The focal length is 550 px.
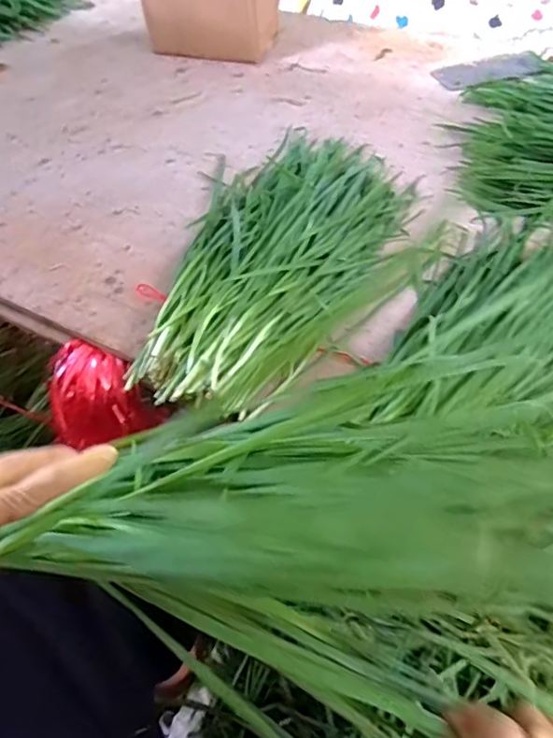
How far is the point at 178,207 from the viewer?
74.9cm

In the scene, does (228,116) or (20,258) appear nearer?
(20,258)

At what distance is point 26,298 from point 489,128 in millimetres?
670

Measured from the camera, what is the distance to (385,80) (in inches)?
37.17

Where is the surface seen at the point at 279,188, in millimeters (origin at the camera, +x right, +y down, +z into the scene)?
(4, -229, 699)

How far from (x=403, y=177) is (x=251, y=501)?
0.591 m

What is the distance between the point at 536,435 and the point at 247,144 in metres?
0.640

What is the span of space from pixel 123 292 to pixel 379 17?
3.999ft

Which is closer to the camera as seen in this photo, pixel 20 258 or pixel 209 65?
pixel 20 258

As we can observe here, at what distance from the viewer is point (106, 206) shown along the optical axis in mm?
761

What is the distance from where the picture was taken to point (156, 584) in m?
0.291

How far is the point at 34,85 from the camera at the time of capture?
1021mm

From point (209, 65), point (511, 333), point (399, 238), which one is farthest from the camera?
point (209, 65)

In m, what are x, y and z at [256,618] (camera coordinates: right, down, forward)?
(-0.011, 0.137, 0.302)

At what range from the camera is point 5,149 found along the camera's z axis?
0.876 m

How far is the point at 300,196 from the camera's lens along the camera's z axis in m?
0.676

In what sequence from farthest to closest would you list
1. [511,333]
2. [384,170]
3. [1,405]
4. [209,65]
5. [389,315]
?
[209,65] > [1,405] > [384,170] > [389,315] > [511,333]

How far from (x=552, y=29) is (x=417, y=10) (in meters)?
0.330

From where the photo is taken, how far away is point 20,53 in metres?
1.103

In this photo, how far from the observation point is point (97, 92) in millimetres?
986

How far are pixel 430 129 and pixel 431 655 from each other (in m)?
0.714

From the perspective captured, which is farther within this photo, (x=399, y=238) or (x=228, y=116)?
(x=228, y=116)

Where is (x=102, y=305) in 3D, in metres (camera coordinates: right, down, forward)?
(-0.203, -0.075, 0.642)
